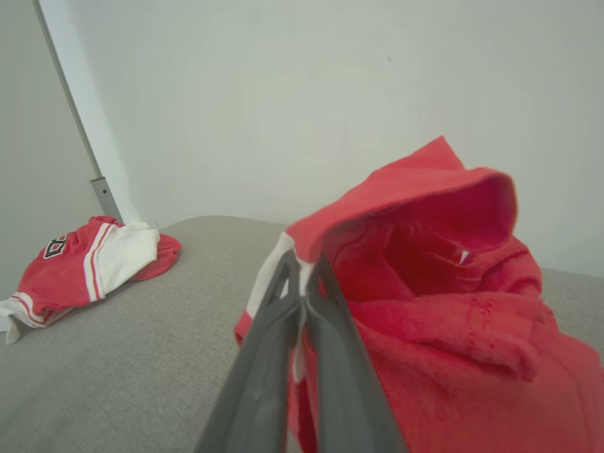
<question>Is the surface at (115, 389) set back farther from the camera than the grey metal post at (78, 125)?</question>
<answer>no</answer>
<question>Is the surface at (286, 160) in excess of 100 cm from the lens?</question>
<answer>no</answer>
<question>For this image, is the surface at (167, 128) less than 50 cm away from the camera?</question>
<answer>no</answer>
<question>The surface at (445, 108) — depth?</question>
<answer>about 48.2 cm</answer>
<question>I'd like to know how much farther the surface at (189, 270) is than the surface at (194, 303) from where the camera is.</question>
<answer>about 7.4 cm</answer>
<question>Say the depth of the surface at (27, 218).</question>
<answer>about 92.8 cm</answer>
<question>Tell me how far it is between the grey metal post at (78, 125) and the surface at (286, 160).</question>
<answer>about 79.5 cm</answer>
<question>Kindly provide the distance between the surface at (445, 108) and the surface at (115, 389).</question>
<answer>about 55.5 cm</answer>
